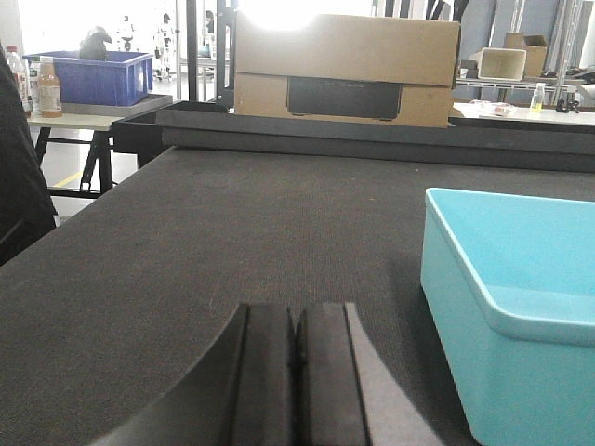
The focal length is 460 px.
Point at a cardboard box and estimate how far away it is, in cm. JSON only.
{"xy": [347, 68], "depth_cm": 98.3}
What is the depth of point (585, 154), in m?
0.984
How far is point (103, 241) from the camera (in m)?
0.549
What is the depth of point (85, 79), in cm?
141.9
